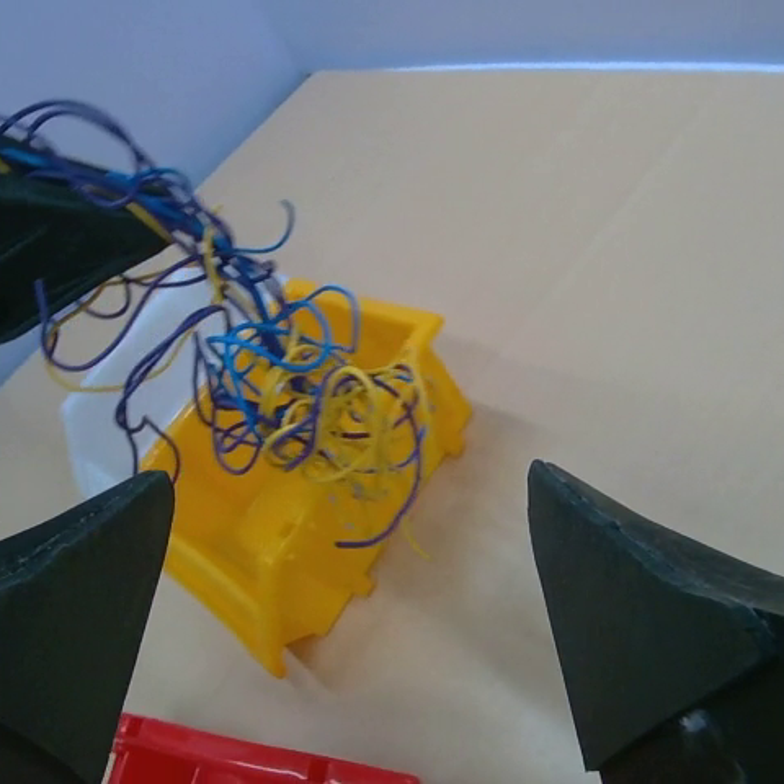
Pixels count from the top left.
The yellow bin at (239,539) sits 385 mm from the camera.
The off-center distance of the yellow bin from the gripper centerline is 73 mm to the left.
